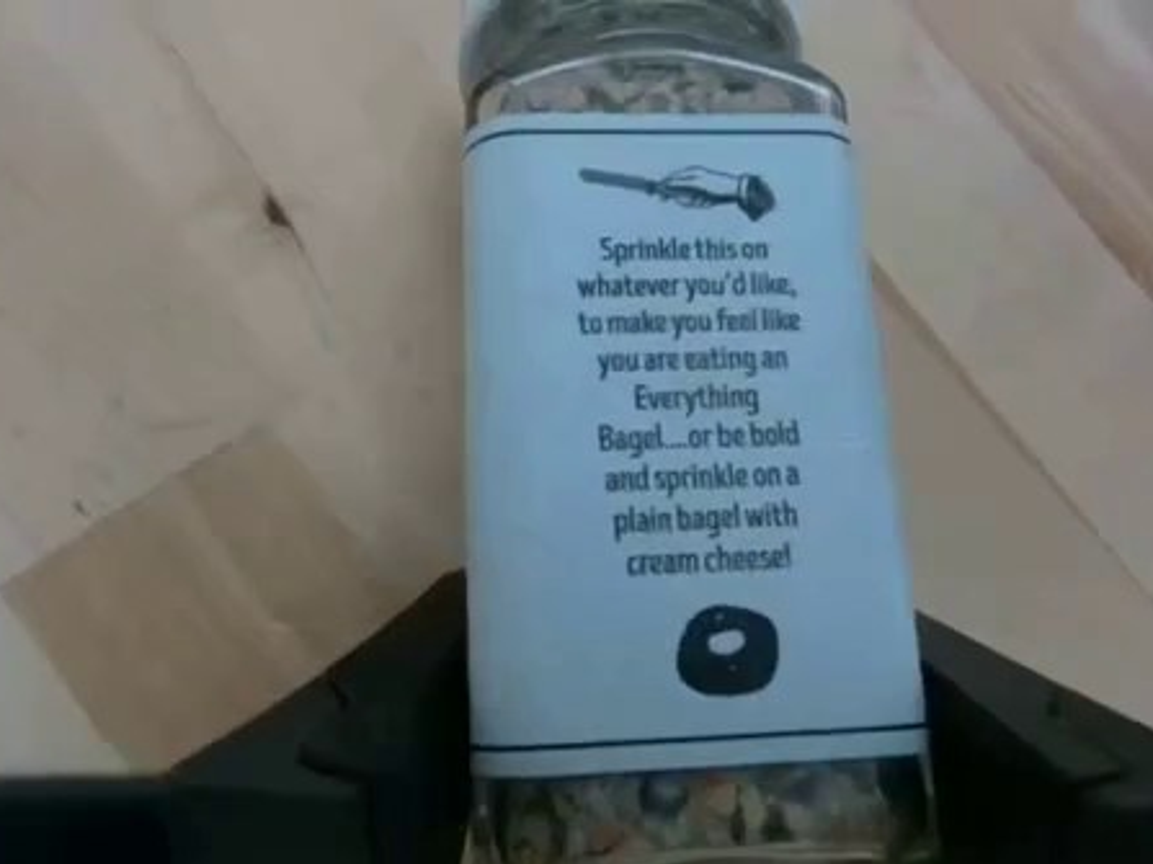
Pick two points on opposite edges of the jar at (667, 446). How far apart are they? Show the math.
Physical size ≈ 3.9 cm
Edges: (470, 449), (885, 444)
Size in pixels = √((885 − 470)² + (449 − 444)²) = 415 px
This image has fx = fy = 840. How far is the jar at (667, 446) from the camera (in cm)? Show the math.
Depth = focal length × physical size ÷ size in pixels = 840 × 3.9 ÷ 415 = 7.9 cm
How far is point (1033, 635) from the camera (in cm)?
13.4
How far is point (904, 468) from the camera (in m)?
0.136
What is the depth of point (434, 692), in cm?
7.4
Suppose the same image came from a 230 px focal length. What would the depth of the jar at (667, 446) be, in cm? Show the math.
Depth = focal length × physical size ÷ size in pixels = 230 × 3.9 ÷ 415 = 2.2 cm
